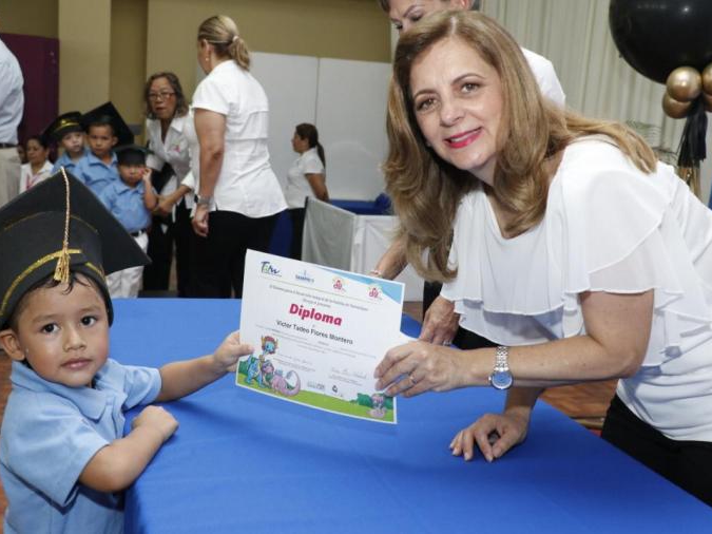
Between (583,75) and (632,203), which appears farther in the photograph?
(583,75)

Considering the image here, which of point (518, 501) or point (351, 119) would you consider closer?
point (518, 501)

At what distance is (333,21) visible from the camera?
998cm

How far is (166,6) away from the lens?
9.48 m

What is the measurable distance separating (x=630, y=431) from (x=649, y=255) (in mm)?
524

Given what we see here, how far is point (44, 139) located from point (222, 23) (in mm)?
2540

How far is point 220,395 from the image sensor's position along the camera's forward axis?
1830 mm

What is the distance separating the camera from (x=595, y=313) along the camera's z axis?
1.31 meters

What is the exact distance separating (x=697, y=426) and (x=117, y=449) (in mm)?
966

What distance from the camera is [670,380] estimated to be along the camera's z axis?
1.48m

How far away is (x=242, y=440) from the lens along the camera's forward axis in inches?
61.6

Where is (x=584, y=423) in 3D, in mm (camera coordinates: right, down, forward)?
(1031, 705, 4000)

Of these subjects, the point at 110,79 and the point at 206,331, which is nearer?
the point at 206,331

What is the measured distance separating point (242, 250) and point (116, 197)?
1.09 meters

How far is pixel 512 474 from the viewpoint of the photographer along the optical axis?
147cm

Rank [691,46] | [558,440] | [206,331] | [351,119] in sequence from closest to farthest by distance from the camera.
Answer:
[558,440], [206,331], [691,46], [351,119]

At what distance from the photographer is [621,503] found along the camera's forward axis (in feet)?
4.46

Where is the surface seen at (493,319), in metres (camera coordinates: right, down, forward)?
(0.25, 0.10, 1.64)

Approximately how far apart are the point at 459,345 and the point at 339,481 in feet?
4.51

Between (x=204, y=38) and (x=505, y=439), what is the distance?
3048 millimetres

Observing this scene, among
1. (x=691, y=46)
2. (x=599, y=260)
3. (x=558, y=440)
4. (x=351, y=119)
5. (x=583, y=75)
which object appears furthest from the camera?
(x=351, y=119)

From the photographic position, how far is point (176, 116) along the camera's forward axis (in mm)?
5603

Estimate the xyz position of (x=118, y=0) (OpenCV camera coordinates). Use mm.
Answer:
(-2555, -2867, 9533)
